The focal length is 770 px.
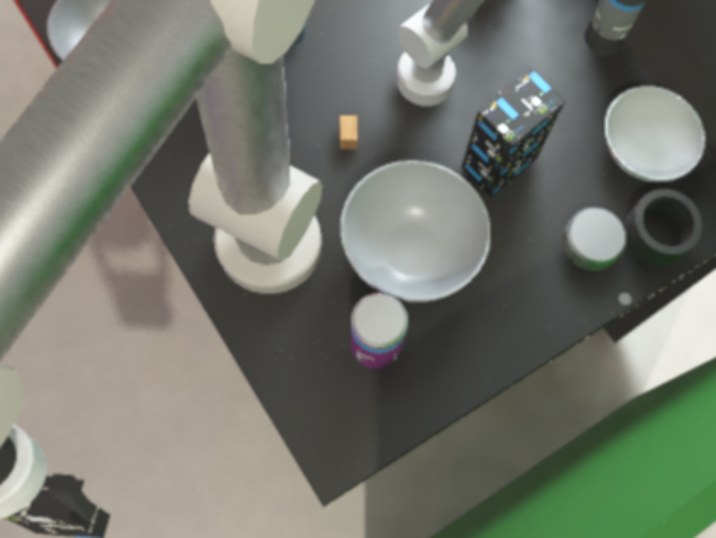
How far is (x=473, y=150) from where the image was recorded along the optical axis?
1.045 metres

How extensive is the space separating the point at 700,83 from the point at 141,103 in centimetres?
92.2

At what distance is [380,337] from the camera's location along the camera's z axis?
2.964 ft

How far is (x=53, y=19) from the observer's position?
44.01 inches

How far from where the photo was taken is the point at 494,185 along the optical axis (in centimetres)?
106.4

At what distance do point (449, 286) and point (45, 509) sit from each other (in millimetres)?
524

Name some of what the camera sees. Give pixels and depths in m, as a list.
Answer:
- can (593,240): 1.041 m
- box (511,131): 0.957 m

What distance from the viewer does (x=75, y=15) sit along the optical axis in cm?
114.8

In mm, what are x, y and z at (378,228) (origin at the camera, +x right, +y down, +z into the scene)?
(31, -54, 1071)

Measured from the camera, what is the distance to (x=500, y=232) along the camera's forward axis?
42.54 inches

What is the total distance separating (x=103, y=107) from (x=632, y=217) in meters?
0.750

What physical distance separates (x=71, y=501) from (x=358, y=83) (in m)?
0.697

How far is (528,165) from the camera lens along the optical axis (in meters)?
1.108

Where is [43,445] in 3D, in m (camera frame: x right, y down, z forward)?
(-0.681, 0.392, 1.794)

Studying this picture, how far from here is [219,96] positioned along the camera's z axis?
684mm
